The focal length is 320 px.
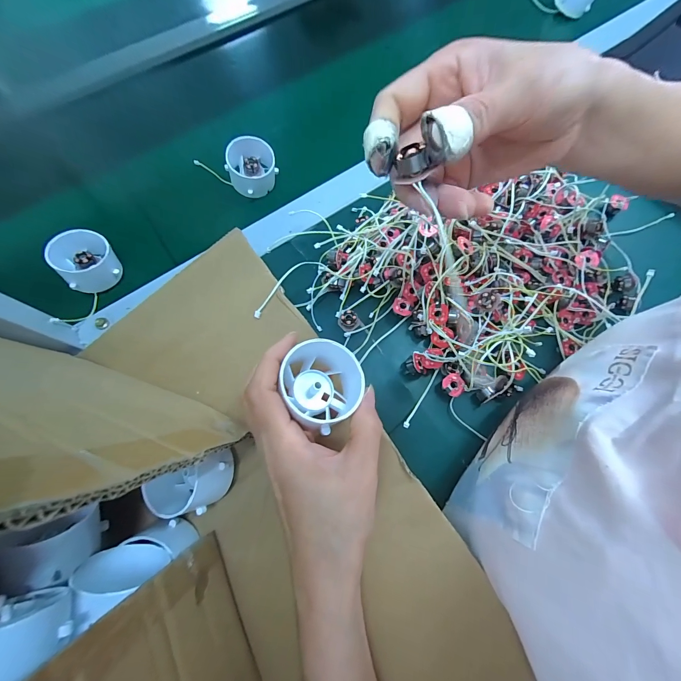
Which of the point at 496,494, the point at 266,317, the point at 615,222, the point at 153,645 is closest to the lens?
the point at 153,645

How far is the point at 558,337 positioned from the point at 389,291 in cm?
17.1

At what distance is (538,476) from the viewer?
17.9cm

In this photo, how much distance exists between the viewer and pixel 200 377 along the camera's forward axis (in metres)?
0.258

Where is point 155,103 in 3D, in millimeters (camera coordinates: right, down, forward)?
(-245, -315, 424)

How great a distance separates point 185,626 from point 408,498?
0.468ft

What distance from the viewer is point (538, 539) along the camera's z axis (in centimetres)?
15.7

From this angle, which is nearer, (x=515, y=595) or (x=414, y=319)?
(x=515, y=595)

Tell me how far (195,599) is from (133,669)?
51mm

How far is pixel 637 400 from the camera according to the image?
0.577ft

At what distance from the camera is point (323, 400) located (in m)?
0.204

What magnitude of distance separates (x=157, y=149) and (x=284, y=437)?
0.420 meters

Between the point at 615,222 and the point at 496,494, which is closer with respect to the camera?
the point at 496,494

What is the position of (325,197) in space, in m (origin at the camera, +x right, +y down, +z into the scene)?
(-0.017, -0.160, 0.358)

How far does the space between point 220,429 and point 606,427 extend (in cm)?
21.6

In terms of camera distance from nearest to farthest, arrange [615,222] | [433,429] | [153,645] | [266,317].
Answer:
1. [153,645]
2. [266,317]
3. [433,429]
4. [615,222]

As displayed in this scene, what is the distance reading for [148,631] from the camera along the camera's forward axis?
0.151 meters

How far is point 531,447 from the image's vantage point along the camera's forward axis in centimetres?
20.1

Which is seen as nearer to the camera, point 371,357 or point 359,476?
point 359,476

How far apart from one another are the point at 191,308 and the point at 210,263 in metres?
0.041

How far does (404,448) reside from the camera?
284 mm

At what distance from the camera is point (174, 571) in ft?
0.602

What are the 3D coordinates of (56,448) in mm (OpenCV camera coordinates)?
(-94, 36, 106)
